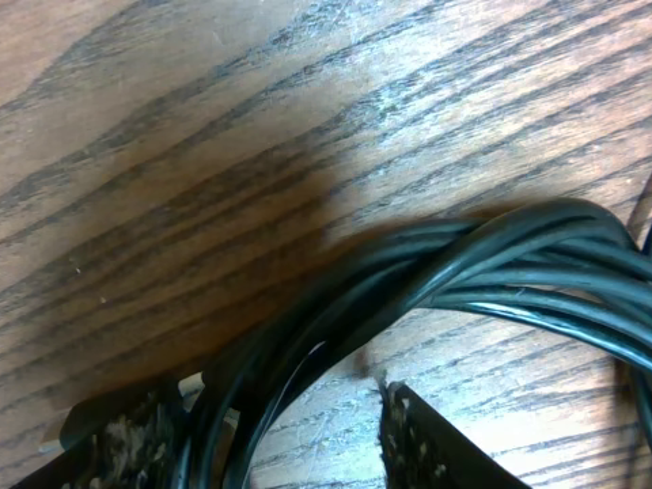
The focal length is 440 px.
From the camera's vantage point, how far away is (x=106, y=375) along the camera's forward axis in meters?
0.102

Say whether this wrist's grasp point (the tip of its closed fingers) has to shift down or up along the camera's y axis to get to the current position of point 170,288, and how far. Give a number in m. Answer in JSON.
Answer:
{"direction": "up", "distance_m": 0.024}

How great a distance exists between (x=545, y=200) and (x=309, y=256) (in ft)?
0.177

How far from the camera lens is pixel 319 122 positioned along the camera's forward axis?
3.69 inches

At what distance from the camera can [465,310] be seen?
0.328ft

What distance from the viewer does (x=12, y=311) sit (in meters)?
0.096

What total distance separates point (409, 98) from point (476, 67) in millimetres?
15

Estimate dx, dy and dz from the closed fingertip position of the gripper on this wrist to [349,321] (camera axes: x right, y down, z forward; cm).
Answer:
(1.4, -1.7, 0.2)

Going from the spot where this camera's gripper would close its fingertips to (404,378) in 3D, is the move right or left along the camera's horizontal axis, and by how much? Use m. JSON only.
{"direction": "right", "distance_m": 0.028}

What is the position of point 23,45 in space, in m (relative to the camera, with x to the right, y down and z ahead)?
(-0.062, -0.041, 0.084)

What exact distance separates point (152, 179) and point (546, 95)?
0.282ft

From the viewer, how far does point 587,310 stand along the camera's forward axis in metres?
0.098

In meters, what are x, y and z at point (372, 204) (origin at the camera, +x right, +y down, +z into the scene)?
(0.010, -0.009, 0.099)

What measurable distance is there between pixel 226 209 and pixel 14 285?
5.2 centimetres

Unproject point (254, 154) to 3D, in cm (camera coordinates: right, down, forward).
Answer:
(-1.5, -1.9, 9.4)

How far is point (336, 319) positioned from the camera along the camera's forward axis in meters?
0.095

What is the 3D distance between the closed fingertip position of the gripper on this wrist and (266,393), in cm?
0.4

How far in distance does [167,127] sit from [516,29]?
0.075 m

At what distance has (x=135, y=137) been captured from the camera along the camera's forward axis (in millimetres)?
90

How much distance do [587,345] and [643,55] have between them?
0.215ft

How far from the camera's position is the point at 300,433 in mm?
110

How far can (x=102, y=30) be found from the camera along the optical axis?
0.280ft
